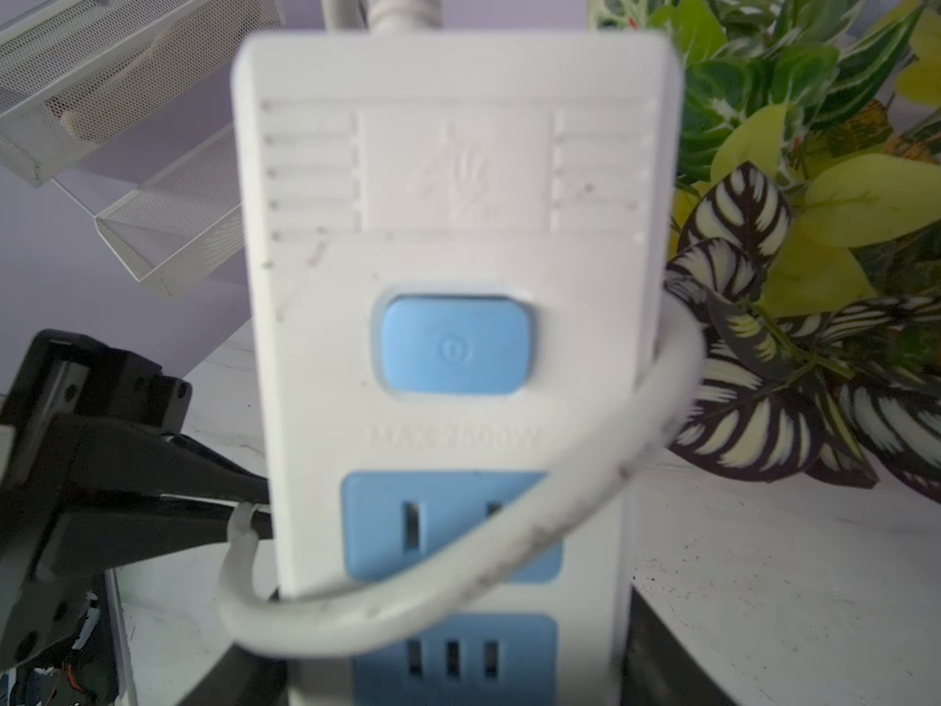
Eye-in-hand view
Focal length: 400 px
the blue button actual length - 2.1 centimeters
the blue button breadth - 1.3 centimeters
